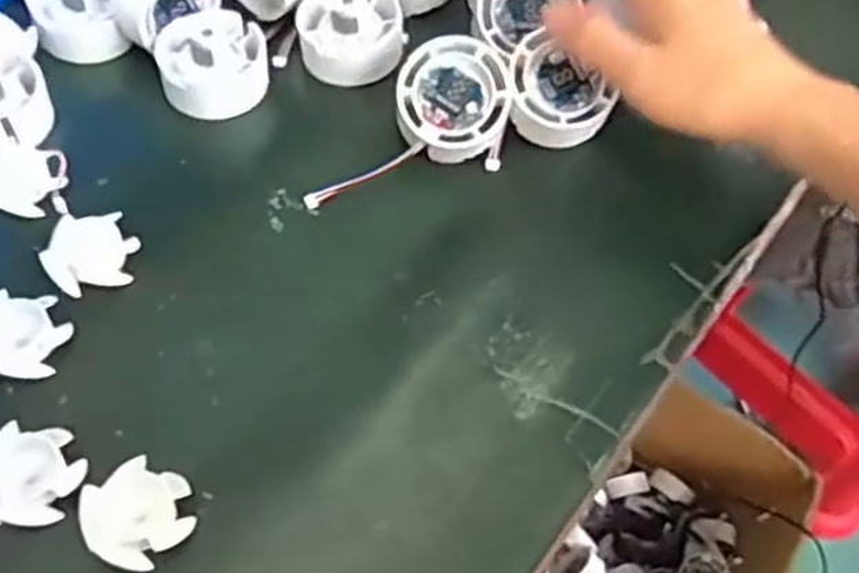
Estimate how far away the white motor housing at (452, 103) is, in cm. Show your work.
Edges: (452, 34), (452, 165)
Real size ~ 6.4 cm
Size in the image = 165 - 34 = 131 px
Focal length ~ 870 px
Depth = focal length * real size / size in the image = 870 * 6.4 / 131 = 42.5 cm
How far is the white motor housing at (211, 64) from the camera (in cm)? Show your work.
Edges: (151, 54), (268, 54)
Real size ~ 6.0 cm
Size in the image = 268 - 151 = 117 px
Depth = focal length * real size / size in the image = 870 * 6.0 / 117 = 44.6 cm
